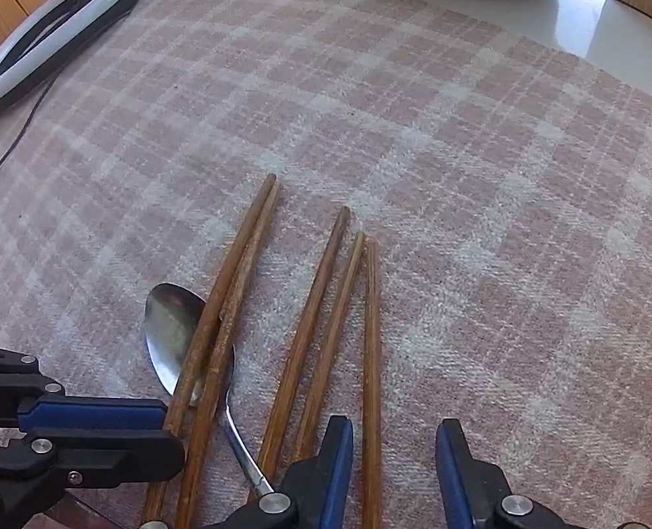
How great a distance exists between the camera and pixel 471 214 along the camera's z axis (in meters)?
0.15

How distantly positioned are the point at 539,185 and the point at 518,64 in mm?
81

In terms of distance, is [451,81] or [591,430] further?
[451,81]

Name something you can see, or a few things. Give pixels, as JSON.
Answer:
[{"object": "ring light", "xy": [56, 30]}]

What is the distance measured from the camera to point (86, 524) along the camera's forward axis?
12.8 centimetres

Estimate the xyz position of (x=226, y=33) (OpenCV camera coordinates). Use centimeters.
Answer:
(-7.0, -15.4, 23.1)

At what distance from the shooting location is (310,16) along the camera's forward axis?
220 millimetres

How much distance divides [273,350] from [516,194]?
0.11 m

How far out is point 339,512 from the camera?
0.08 meters

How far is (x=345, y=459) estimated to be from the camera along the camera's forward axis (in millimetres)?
96

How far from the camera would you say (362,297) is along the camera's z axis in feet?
0.47

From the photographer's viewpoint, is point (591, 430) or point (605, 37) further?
point (605, 37)

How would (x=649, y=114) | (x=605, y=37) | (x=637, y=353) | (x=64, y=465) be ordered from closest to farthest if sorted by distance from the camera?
(x=64, y=465), (x=637, y=353), (x=649, y=114), (x=605, y=37)

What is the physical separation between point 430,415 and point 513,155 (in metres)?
0.11

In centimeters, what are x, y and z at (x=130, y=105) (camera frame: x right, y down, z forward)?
(-12.5, -10.3, 22.1)

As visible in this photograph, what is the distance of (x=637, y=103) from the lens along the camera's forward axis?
155mm

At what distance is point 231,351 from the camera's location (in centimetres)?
14.1
